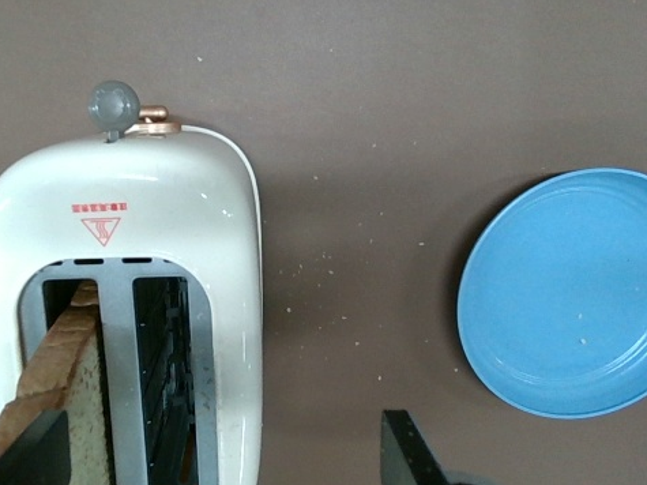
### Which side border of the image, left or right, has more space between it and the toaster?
right

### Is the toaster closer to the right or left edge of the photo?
left

